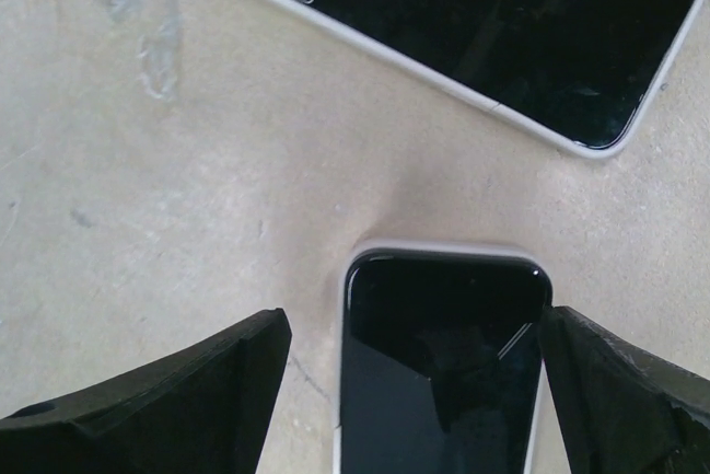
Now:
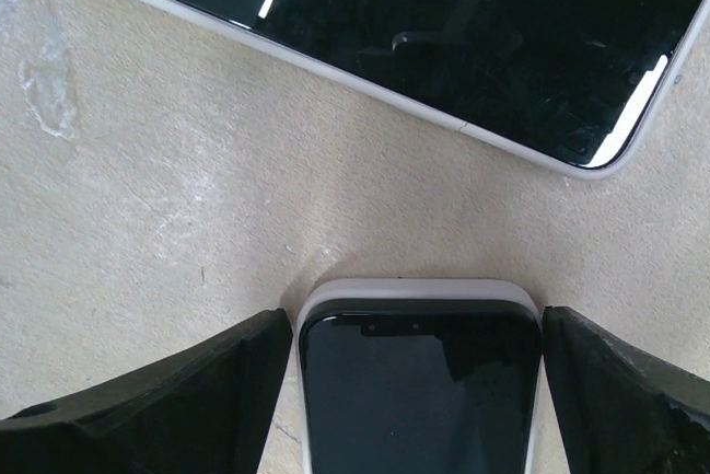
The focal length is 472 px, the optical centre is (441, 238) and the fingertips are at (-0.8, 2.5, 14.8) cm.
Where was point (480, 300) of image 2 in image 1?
[499, 256]
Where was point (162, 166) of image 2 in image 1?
[240, 129]
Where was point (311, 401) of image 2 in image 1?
[345, 360]
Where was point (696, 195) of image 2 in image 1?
[680, 184]
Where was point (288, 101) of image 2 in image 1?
[351, 82]
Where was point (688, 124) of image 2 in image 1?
[673, 123]
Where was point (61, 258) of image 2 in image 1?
[140, 205]
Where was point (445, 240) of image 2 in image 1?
[471, 209]
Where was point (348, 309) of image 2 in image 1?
[389, 254]
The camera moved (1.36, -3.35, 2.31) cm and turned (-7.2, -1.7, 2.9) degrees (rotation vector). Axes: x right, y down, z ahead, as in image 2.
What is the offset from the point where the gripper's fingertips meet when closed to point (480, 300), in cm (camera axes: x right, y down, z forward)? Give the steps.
In image 1: (499, 256)
Lens distortion: small
With the camera's turn undone = (499, 256) rotated by (7.2, 1.7, -2.9) degrees = (513, 193)
Parallax in y = 193 - 300 = -107 px
Pixels from centre = 193 - 238 = -45 px
Depth = (focal length · move down - pixels from centre · move ahead) / parallax = (472 · (-3.35) - (-45) · 2.31) / (-107) = (-1581.2 - (-103.95)) / (-107) = -1477.25 / (-107) = 13.8 cm
Right of the camera = (x - centre x) · depth / focal length = (480 - 441) · 13.8 / 472 = 1.1 cm
Down from the camera = (y - centre y) · depth / focal length = (300 - 238) · 13.8 / 472 = 1.8 cm
From the fingertips = (right, down, depth) - fingertips = (1.1, 1.8, 13.8) - (-0.8, 2.5, 14.8) = (1.9, -0.7, -1.0) cm
If I closed now, would that point be between the fingertips? maybe
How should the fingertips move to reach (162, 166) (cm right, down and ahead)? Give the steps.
In image 1: (240, 129)
Lens distortion: small
With the camera's turn undone = (240, 129) rotated by (7.2, 1.7, -2.9) degrees = (243, 77)
Parallax in y = 77 - 166 = -89 px
Pixels from centre = 77 - 238 = -161 px
Depth = (focal length · move down - pixels from centre · move ahead) / parallax = (472 · (-3.35) - (-161) · 2.31) / (-89) = (-1581.2 - (-371.91)) / (-89) = -1209.29 / (-89) = 13.6 cm
Right of the camera = (x - centre x) · depth / focal length = (162 - 441) · 13.6 / 472 = -8.0 cm
Down from the camera = (y - centre y) · depth / focal length = (166 - 238) · 13.6 / 472 = -2.1 cm
From the fingertips = (right, down, depth) - fingertips = (-8.0, -2.1, 13.6) - (-0.8, 2.5, 14.8) = (-7.2, -4.6, -1.2) cm
If I closed now, would that point be between the fingertips? no
